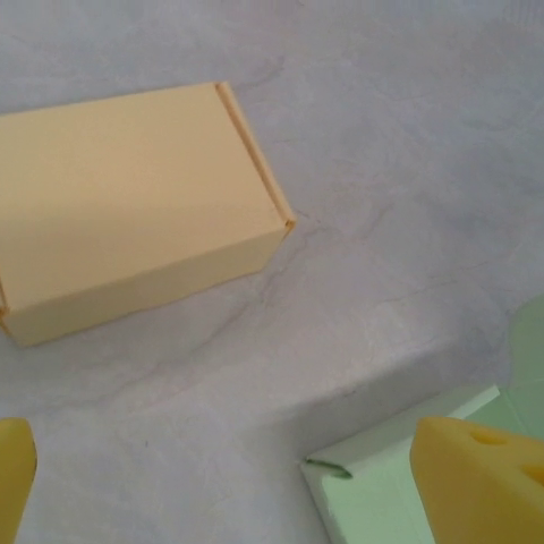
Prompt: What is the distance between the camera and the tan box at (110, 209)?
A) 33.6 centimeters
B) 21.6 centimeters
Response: B

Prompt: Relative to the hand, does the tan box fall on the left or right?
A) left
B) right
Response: A

